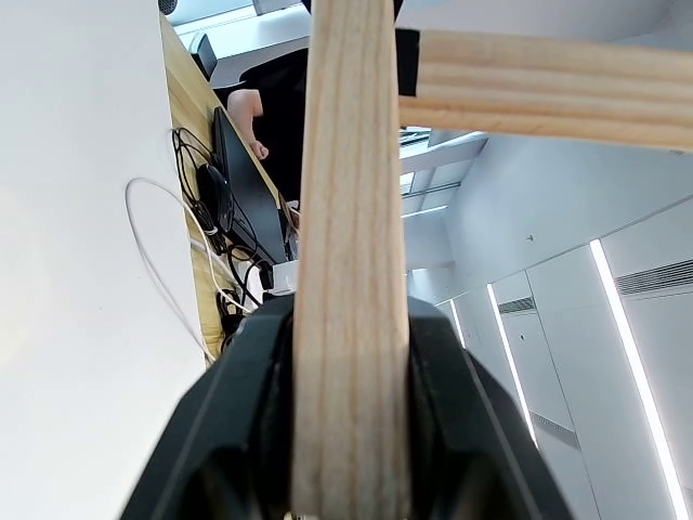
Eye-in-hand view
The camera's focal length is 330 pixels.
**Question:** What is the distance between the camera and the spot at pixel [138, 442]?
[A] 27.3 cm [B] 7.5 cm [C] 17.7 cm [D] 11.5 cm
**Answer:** [A]

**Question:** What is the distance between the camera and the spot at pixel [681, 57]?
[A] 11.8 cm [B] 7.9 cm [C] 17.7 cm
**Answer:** [A]

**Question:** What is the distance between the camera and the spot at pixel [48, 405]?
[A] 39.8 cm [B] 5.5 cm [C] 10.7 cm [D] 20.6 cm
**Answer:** [D]

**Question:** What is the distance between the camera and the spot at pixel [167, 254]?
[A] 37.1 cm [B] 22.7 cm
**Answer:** [A]

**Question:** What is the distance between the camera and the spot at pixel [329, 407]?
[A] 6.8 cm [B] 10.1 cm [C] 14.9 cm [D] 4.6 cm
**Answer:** [A]

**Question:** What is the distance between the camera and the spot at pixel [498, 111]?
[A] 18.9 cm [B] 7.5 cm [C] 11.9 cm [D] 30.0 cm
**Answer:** [C]

